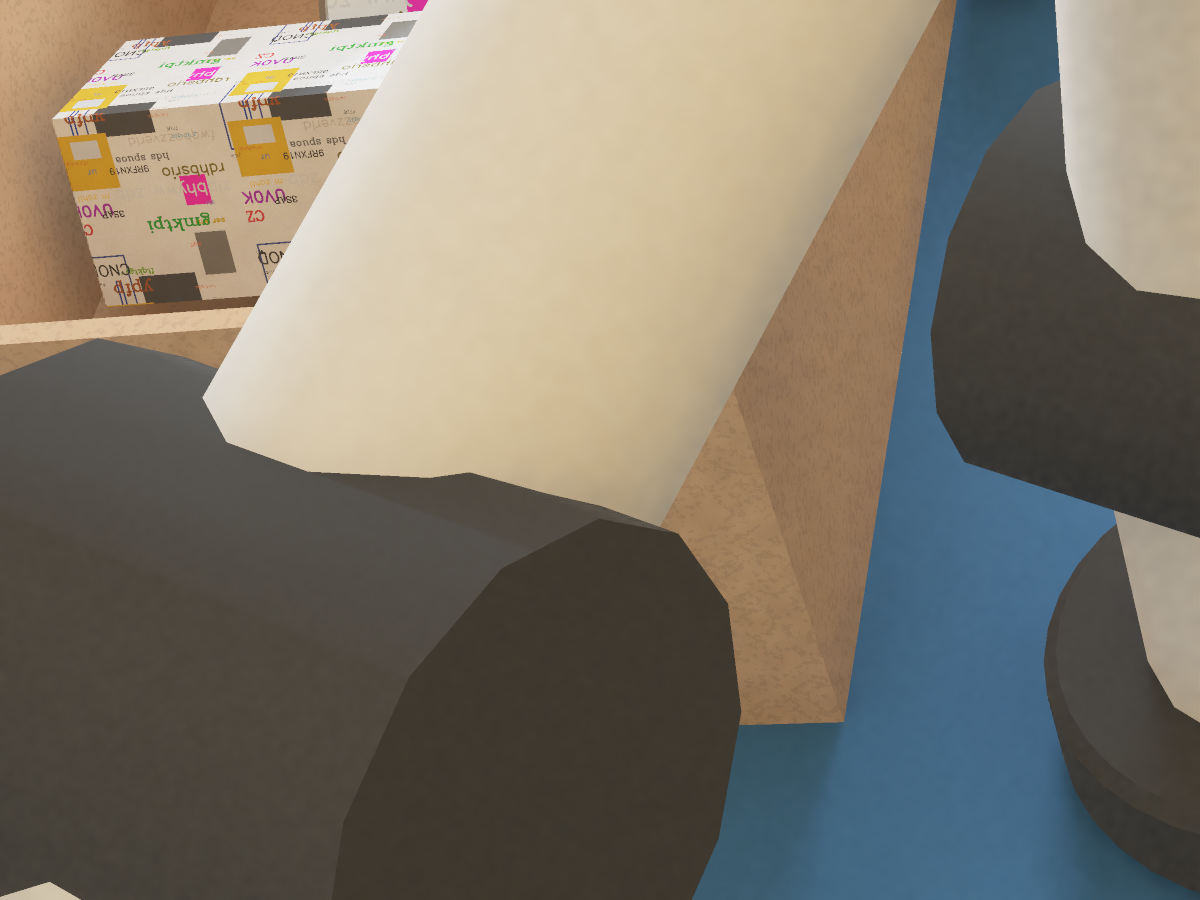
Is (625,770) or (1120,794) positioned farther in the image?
(1120,794)

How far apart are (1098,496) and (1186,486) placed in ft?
0.114

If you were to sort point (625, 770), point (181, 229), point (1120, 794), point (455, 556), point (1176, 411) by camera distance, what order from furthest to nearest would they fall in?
point (181, 229) > point (1120, 794) > point (1176, 411) > point (625, 770) > point (455, 556)

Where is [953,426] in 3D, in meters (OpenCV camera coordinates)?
(0.086, -0.006, 0.797)

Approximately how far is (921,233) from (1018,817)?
24.4 cm

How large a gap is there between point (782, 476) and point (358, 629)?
39.9cm

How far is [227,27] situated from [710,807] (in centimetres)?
73.8

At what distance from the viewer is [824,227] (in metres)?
0.939

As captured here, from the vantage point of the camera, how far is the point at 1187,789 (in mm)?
838

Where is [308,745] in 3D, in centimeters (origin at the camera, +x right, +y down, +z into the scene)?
(-4.3, 4.4, 48.5)

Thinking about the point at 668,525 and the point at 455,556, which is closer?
the point at 455,556

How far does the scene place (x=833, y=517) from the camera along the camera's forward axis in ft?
3.053

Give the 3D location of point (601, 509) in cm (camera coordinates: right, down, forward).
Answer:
(0.0, 1.0, 52.9)

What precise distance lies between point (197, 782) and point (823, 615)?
43.6cm

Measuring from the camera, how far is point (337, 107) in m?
1.051

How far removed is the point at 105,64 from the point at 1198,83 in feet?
1.678

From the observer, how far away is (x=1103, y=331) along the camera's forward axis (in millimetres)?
754

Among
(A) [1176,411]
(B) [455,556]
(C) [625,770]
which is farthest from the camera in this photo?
(A) [1176,411]

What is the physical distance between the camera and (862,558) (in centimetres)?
96.2

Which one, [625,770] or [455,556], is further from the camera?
[625,770]

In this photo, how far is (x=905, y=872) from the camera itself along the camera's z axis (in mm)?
887

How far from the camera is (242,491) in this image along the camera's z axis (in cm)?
51.8

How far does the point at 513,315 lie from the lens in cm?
52.6
